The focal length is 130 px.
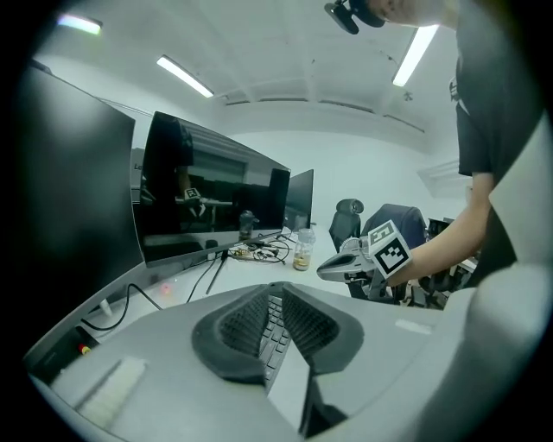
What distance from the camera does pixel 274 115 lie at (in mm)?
2678

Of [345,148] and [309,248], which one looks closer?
[309,248]

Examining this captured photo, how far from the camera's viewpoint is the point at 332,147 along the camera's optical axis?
8.131 feet

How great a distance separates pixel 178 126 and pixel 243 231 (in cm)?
38.9

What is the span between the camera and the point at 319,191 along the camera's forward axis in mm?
2622

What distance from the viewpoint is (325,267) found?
0.929ft

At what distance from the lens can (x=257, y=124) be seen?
277.9 centimetres

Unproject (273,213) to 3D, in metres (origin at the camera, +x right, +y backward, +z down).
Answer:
(-0.018, -0.635, -0.033)

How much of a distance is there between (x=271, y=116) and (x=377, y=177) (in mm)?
2810

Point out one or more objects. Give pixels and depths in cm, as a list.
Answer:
- keyboard (272,321): 26.0 cm

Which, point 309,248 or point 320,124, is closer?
point 309,248

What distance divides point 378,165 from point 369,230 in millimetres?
2333

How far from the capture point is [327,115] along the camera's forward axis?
2.426 metres

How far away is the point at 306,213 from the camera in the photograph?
2.247 feet

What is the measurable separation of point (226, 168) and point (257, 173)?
14.0cm

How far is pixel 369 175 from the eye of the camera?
2355mm

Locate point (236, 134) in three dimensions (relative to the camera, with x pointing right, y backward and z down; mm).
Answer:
(-1045, -2905, -2214)

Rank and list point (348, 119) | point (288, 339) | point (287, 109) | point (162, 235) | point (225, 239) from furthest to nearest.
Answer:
point (287, 109)
point (348, 119)
point (225, 239)
point (162, 235)
point (288, 339)
